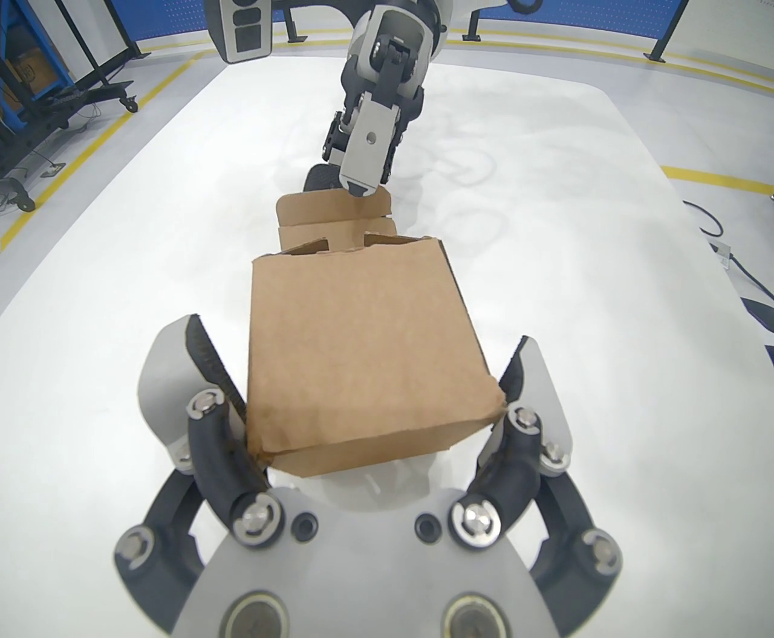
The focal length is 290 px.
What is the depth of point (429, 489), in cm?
14.6
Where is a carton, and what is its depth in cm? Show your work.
Position in the image: (357, 339)
Endpoints: (250, 345), (464, 304)
Size in the image = √((464 - 250)² + (345 - 304)²) = 218 px
True size ≈ 7.7 cm
Depth = focal length × true size / size in the image = 290 × 7.7 / 218 = 10.2 cm
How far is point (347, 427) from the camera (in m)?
0.08
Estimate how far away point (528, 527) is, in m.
0.14
